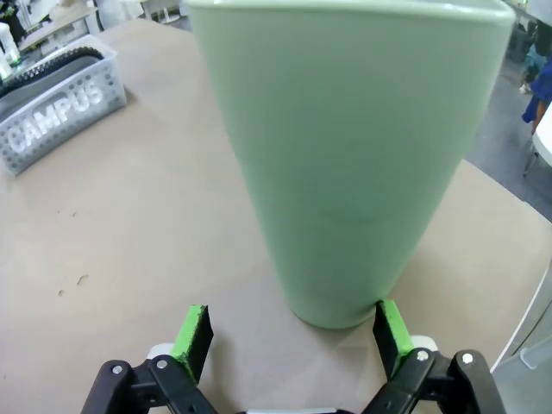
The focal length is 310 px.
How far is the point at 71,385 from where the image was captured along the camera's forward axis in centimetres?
14.6

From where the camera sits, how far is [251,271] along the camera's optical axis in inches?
7.56

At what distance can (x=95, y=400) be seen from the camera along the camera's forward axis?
6.9 cm

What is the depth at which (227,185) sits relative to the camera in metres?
0.243

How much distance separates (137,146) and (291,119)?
0.924ft

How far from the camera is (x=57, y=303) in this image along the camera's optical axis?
18.5cm

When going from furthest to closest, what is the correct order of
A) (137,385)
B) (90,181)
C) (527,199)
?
(527,199) > (90,181) > (137,385)

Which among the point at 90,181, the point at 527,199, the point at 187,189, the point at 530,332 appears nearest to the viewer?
the point at 187,189

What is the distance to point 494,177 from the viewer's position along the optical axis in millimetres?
1375

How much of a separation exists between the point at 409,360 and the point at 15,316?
0.273 metres

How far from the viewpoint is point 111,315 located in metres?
0.178

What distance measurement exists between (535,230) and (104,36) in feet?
3.488

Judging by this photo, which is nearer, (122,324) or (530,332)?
(122,324)

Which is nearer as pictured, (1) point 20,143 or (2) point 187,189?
(2) point 187,189

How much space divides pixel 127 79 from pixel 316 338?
47.7 cm

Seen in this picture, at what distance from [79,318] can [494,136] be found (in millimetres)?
2178

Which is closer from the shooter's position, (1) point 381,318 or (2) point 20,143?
(1) point 381,318

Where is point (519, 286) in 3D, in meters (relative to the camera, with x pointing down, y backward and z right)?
(0.049, -0.159, 0.163)

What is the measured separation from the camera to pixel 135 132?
12.42 inches

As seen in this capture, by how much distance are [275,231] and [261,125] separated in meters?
0.047

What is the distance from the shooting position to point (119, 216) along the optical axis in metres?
0.235

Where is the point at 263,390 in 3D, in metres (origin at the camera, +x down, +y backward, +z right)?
(0.092, -0.144, -0.007)

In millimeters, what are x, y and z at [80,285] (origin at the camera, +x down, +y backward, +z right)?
(52, -194, -146)
